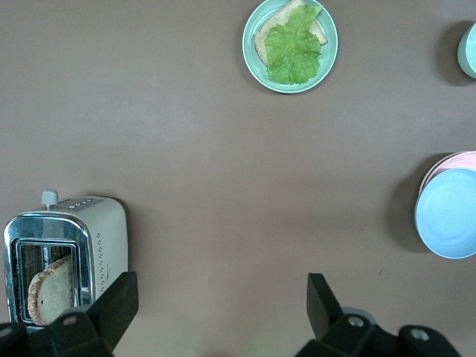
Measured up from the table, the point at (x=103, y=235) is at 12.2 centimetres.
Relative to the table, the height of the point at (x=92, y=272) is 16.8 centimetres.
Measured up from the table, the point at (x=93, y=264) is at 16.3 centimetres.
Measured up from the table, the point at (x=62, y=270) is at 17.3 centimetres.
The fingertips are 49.4 centimetres off the table.
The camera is 64.9 centimetres above the table.
